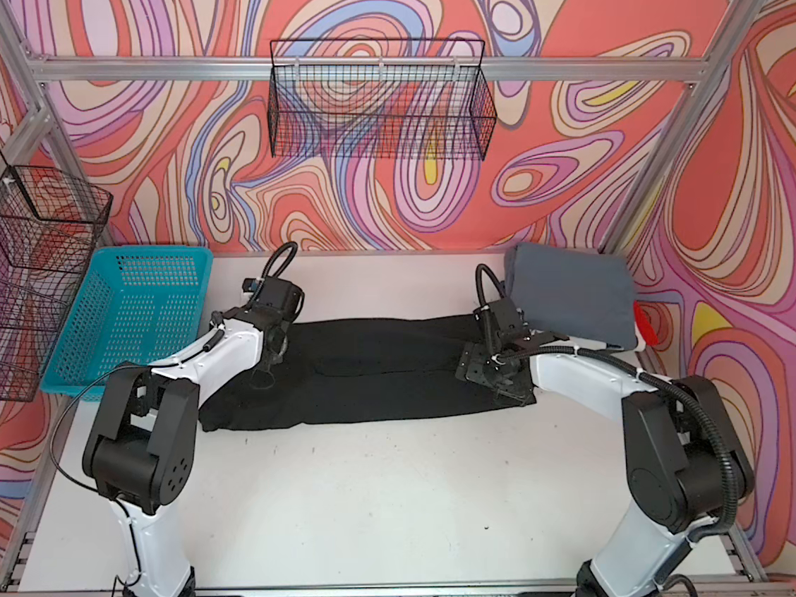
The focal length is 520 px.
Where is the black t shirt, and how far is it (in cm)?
(340, 368), 102.2 cm
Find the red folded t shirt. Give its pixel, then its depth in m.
(649, 332), 1.055 m
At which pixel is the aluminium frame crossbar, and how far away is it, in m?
(40, 68), 0.911 m
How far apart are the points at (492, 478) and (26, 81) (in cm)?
108.1
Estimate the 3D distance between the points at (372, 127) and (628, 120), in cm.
50.8
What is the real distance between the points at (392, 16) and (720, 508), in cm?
85.1
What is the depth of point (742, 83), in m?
0.881
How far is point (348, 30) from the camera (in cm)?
90.9
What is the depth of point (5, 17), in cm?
84.4
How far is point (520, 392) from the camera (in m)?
0.876
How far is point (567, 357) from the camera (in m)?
0.648
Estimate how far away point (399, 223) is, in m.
1.244
